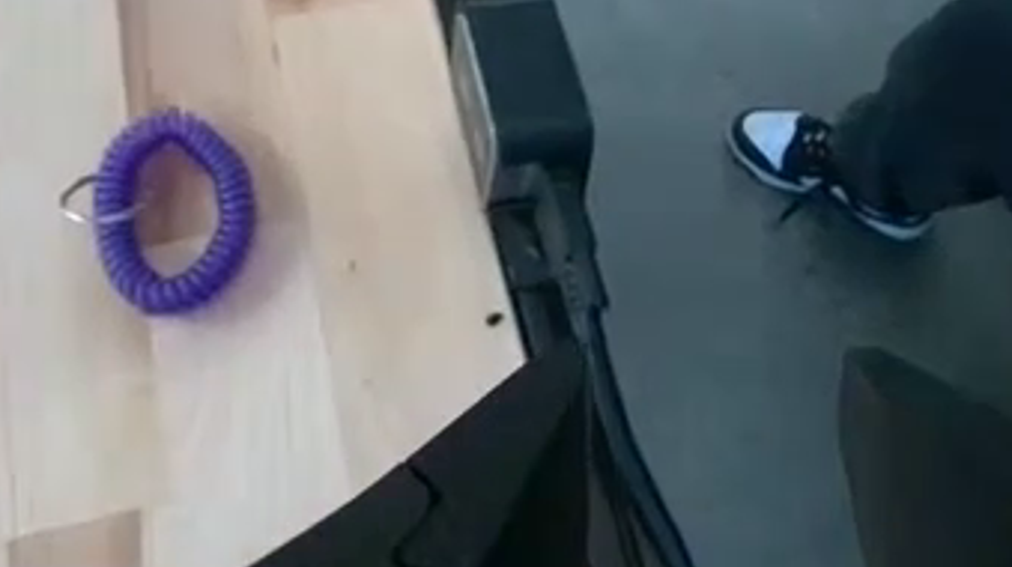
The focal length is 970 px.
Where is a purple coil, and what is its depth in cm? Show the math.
Pixel: (156, 293)
Endpoints: (98, 217), (256, 206)
Size in pixels = √((256 − 98)² + (217 − 206)²) = 158 px
Real size ≈ 4.1 cm
Distance = focal length × real size ÷ size in pixels = 970 × 4.1 ÷ 158 = 25.2 cm
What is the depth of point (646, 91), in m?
1.293
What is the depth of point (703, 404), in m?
1.129
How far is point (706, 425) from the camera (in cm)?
112.0
